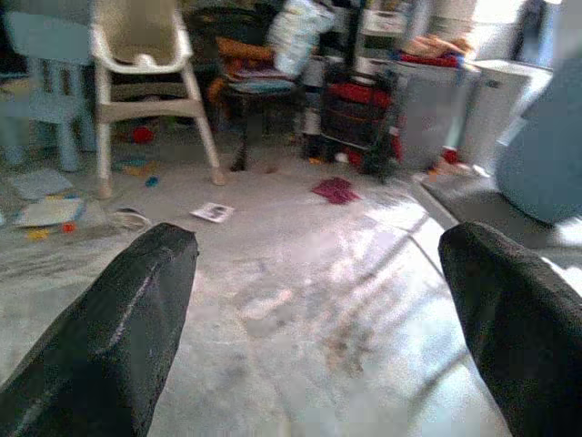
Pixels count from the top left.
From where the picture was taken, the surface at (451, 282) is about 3.8 in away.
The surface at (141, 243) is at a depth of 3.2 in.
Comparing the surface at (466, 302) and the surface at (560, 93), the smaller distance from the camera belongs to the surface at (466, 302).
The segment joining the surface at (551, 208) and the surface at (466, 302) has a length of 37.7 in.
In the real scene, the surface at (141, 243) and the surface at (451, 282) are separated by 3.1 in, point to point.
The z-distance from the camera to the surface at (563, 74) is 33.2 in.
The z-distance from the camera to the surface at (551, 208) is 33.8 in.
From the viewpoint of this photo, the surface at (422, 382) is 36.6 in away.
